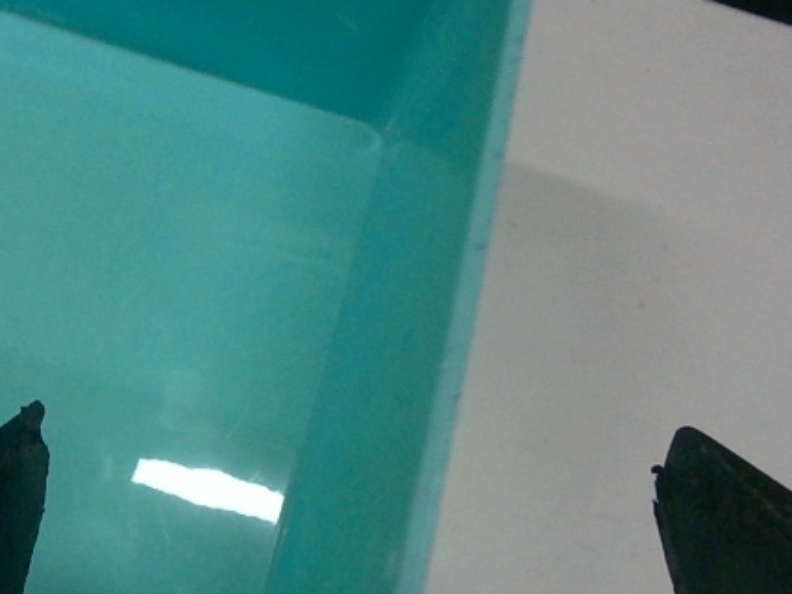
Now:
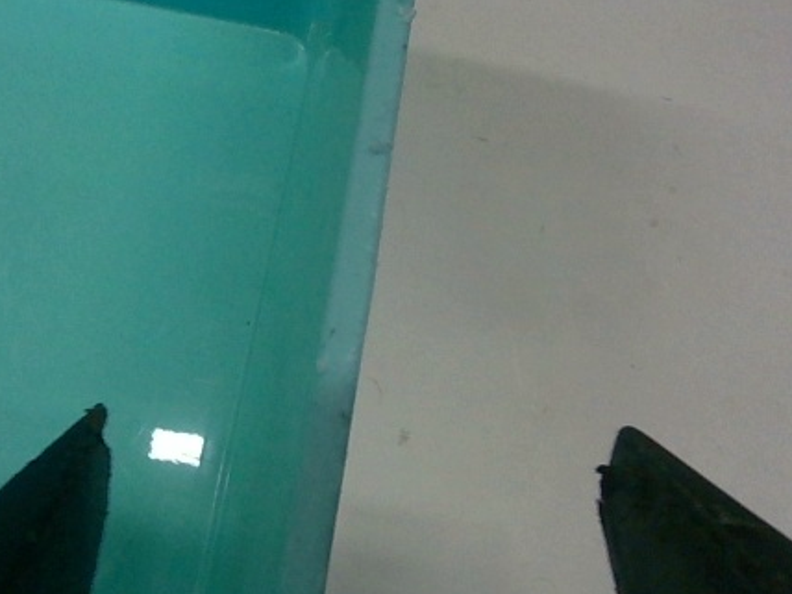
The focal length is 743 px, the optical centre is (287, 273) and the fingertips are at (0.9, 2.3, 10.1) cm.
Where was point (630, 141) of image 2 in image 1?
[629, 238]
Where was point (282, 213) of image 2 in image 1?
[356, 271]
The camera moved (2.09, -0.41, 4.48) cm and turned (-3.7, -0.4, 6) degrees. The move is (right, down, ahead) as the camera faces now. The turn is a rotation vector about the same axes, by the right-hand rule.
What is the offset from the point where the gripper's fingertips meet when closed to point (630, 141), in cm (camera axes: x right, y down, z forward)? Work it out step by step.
Same point in image 1: (629, 238)
Lens distortion: small
With the camera's turn undone = (629, 238) rotated by (3.7, 0.4, -6) degrees = (630, 153)
Parallax in y = 153 - 141 = 12 px
Pixels from centre = 153 - 273 = -120 px
Depth = (focal length * move down - pixels from centre * move ahead) / parallax = (743 * (-0.41) - (-120) * 4.48) / 12 = (-304.63 - (-537.6)) / 12 = 232.97 / 12 = 19.4 cm
Right of the camera = (x - centre x) * depth / focal length = (630 - 287) * 19.4 / 743 = 9.0 cm
Down from the camera = (y - centre y) * depth / focal length = (141 - 273) * 19.4 / 743 = -3.4 cm
Offset = (right, down, depth) - fingertips = (9.0, -3.4, 19.4) - (0.9, 2.3, 10.1) = (8.1, -5.7, 9.3) cm
Between the fingers? no
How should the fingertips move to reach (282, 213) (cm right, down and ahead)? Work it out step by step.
Same point in image 1: (356, 271)
Lens distortion: small
With the camera's turn undone = (356, 271) rotated by (3.7, 0.4, -6) degrees = (358, 216)
Parallax in x = 358 - 282 = 76 px
Pixels from centre = 358 - 287 = 71 px
Depth = (focal length * move right - pixels from centre * move ahead) / parallax = (743 * 2.09 - 71 * 4.48) / 76 = (1552.87 - 318.08) / 76 = 1234.79 / 76 = 16.2 cm
Right of the camera = (x - centre x) * depth / focal length = (282 - 287) * 16.2 / 743 = -0.1 cm
Down from the camera = (y - centre y) * depth / focal length = (213 - 273) * 16.2 / 743 = -1.3 cm
Offset = (right, down, depth) - fingertips = (-0.1, -1.3, 16.2) - (0.9, 2.3, 10.1) = (-1.0, -3.6, 6.1) cm
Between the fingers? no
